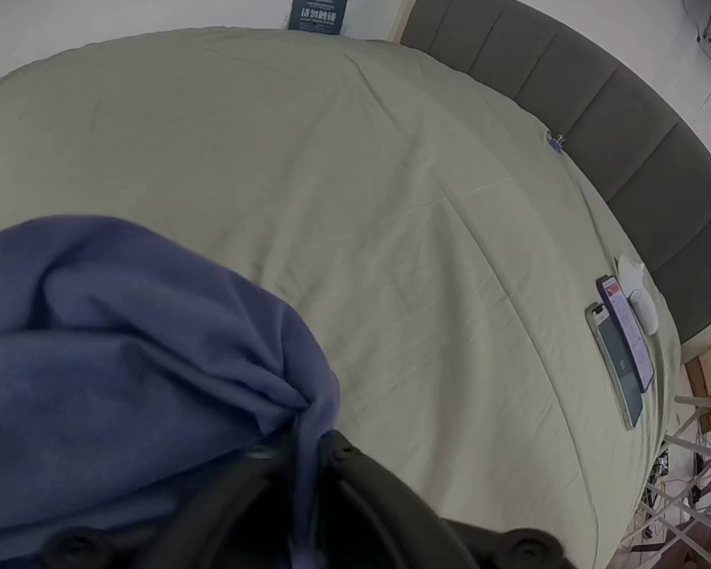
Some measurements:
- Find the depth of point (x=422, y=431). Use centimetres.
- The camera is 13.7 centimetres from point (x=422, y=431).
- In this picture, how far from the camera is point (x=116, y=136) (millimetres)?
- 172 millimetres or so.
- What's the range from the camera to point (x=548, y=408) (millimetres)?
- The camera is 178 millimetres from point (x=548, y=408).
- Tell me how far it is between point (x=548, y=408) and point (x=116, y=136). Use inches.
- Roughly 15.5 inches in a straight line.
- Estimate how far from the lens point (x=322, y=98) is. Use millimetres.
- 297 millimetres from the camera.
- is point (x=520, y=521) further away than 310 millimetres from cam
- nope
